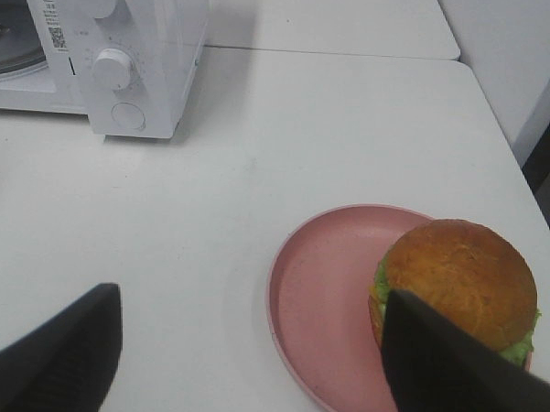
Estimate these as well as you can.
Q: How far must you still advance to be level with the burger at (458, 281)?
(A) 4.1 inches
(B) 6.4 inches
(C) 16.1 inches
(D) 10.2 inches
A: (B)
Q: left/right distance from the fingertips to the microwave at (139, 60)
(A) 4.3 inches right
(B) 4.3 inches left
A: (B)
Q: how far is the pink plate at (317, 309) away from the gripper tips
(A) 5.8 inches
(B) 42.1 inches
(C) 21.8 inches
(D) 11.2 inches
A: (D)
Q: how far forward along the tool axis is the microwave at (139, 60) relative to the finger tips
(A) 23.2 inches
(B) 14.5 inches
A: (B)
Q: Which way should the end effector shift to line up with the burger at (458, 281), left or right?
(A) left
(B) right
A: (B)
